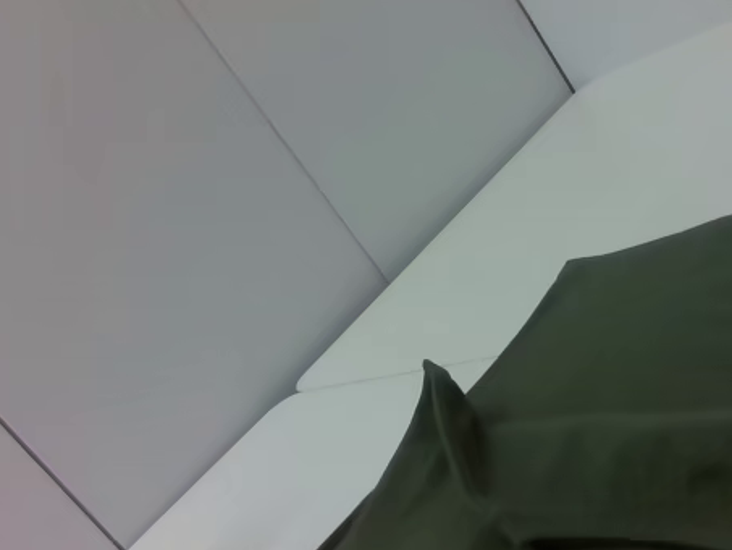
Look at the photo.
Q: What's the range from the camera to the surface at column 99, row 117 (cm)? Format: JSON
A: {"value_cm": 91.0}
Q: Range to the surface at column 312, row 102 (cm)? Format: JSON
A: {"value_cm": 104.3}
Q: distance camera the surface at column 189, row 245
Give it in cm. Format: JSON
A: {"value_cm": 93.9}
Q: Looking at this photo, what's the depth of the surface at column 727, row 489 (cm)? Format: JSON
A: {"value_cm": 39.0}
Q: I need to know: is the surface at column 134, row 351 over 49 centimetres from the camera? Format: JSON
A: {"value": true}
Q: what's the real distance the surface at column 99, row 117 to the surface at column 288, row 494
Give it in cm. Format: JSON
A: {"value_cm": 39.8}
